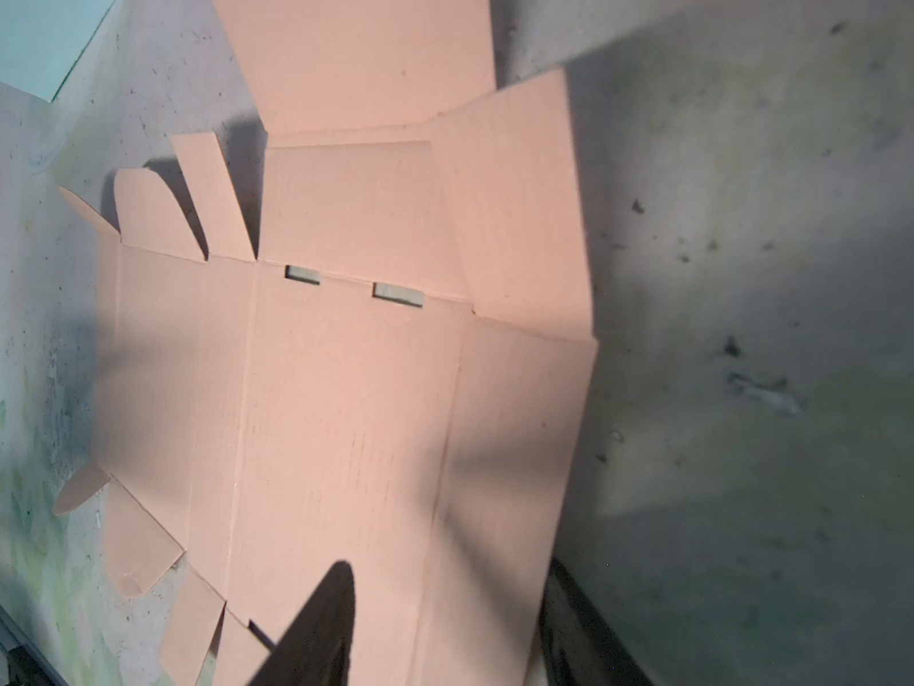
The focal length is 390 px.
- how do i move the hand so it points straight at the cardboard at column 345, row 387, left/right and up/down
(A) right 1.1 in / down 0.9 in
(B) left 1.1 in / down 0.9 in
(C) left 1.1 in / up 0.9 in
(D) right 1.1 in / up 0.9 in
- C
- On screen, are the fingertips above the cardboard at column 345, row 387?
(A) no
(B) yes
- A
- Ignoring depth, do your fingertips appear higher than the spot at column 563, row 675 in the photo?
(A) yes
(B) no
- A
